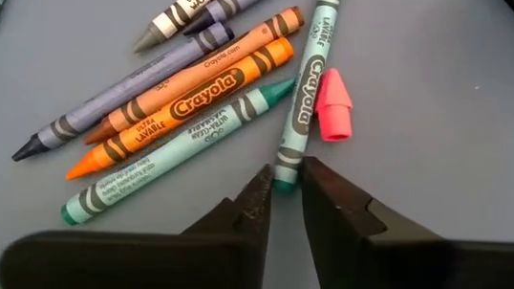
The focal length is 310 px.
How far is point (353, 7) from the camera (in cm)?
12.0
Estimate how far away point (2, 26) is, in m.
0.127
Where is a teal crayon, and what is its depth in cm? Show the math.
Pixel: (101, 194)
Edges: (63, 218), (294, 80)
Size in pixels = sqrt((294 - 63)^2 + (218 - 80)^2) = 269 px
Real size: about 9.3 cm
Distance = focal length * real size / size in pixels = 310 * 9.3 / 269 = 10.7 cm
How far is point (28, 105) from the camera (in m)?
0.120
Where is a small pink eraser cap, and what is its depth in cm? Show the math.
Pixel: (333, 103)
Edges: (316, 104), (352, 104)
Size in pixels = 352 - 316 = 36 px
Real size: about 1.2 cm
Distance = focal length * real size / size in pixels = 310 * 1.2 / 36 = 10.3 cm
